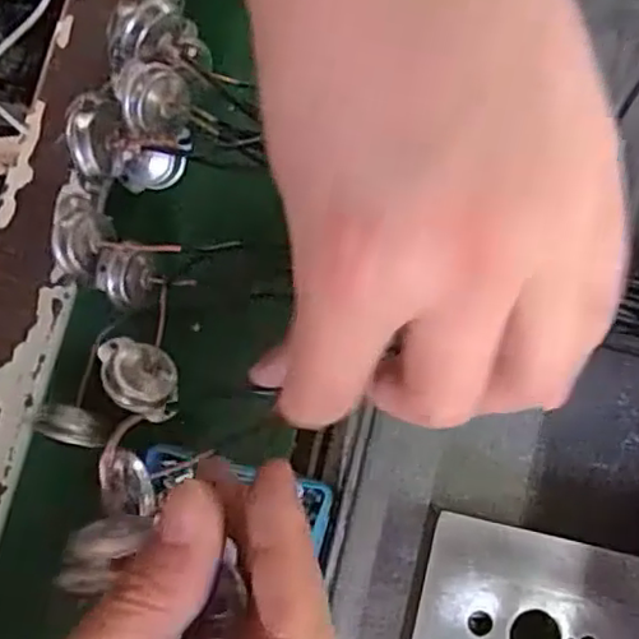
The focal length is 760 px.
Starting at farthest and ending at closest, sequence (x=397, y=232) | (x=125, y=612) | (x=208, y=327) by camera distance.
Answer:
(x=208, y=327)
(x=125, y=612)
(x=397, y=232)

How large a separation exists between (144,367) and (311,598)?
14.7cm

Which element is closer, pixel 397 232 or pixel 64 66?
pixel 397 232

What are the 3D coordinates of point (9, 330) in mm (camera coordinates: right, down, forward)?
(-121, 5, 317)

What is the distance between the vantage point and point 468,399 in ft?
0.575

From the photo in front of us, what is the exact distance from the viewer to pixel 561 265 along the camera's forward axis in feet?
0.532

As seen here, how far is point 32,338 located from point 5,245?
1.61 inches

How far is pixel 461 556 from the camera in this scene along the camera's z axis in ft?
0.809

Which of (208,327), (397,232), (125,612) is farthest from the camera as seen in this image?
(208,327)

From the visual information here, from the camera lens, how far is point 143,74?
11.09 inches

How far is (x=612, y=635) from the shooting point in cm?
24.1

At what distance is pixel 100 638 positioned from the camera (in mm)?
169

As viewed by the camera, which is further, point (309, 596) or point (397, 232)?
point (309, 596)

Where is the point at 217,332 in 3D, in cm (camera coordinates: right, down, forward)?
(-4.1, 0.5, 32.1)

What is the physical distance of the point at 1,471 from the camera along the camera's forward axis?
0.308 m

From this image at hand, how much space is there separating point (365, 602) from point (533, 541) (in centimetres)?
6.5

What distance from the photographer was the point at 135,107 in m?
0.284

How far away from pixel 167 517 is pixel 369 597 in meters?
0.116

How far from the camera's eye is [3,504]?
1.005 ft

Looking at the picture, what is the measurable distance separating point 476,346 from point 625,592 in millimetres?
134

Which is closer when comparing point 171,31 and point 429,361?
point 429,361

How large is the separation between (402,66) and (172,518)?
11.2 centimetres

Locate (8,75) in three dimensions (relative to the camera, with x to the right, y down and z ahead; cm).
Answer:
(-34.4, -27.3, 90.5)
